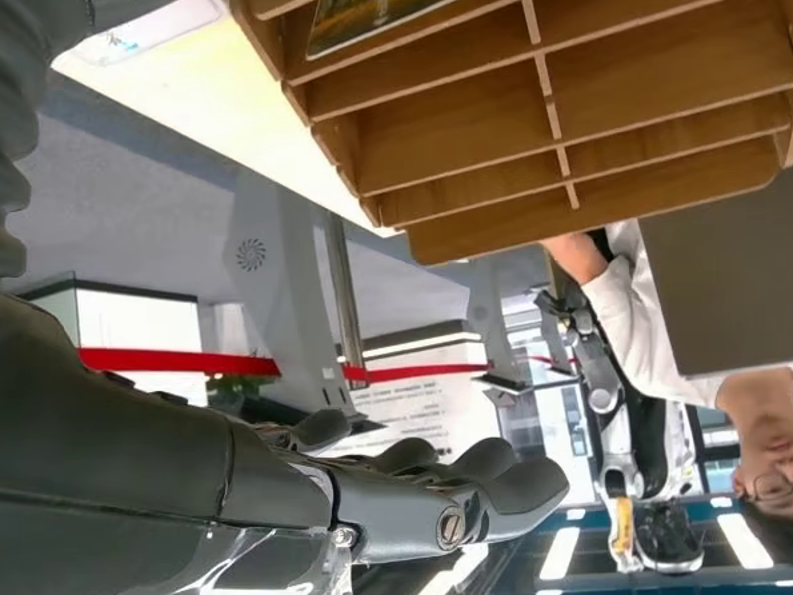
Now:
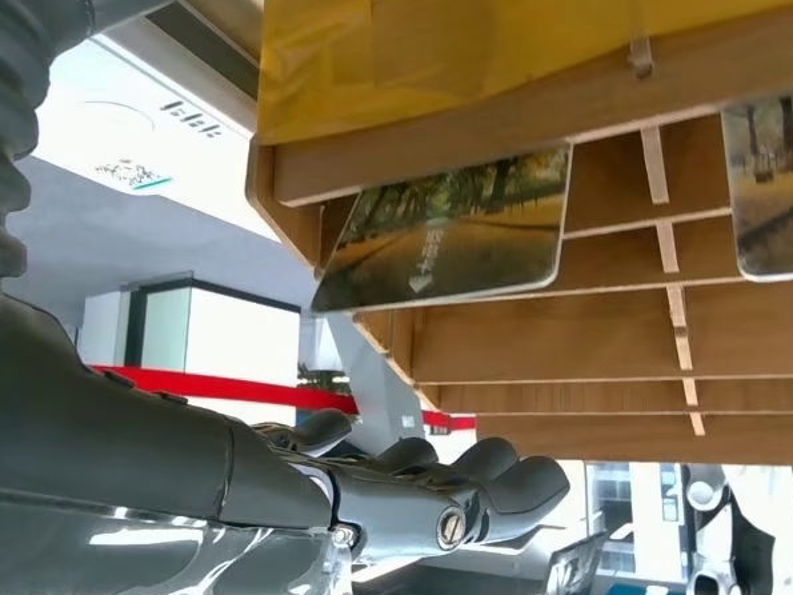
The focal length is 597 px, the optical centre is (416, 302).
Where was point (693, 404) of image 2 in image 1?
[567, 174]
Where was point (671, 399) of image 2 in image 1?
[550, 175]
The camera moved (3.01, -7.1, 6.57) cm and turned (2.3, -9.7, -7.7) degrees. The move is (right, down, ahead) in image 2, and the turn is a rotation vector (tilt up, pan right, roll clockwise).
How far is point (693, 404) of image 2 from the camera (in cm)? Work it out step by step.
Match in image 1: (567, 174)
Lens distortion: small
With the camera's turn undone = (567, 174) rotated by (-2.3, 9.7, 7.7) degrees = (694, 221)
Disparity in y = 221 - 404 = -183 px
Pixels from centre = 221 - 302 = -81 px
Depth = (focal length · move down - pixels from centre · move ahead) / disparity = (597 · (-7.1) - (-81) · 6.57) / (-183) = (-4238.7 - (-532.17)) / (-183) = -3706.53 / (-183) = 20.3 cm
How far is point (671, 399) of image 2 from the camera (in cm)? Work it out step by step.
Match in image 1: (550, 175)
Lens distortion: small
With the camera's turn undone = (550, 175) rotated by (-2.3, 9.7, 7.7) degrees = (675, 220)
Disparity in y = 220 - 399 = -179 px
Pixels from centre = 220 - 302 = -82 px
Depth = (focal length · move down - pixels from centre · move ahead) / disparity = (597 · (-7.1) - (-82) · 6.57) / (-179) = (-4238.7 - (-538.74)) / (-179) = -3699.96 / (-179) = 20.7 cm
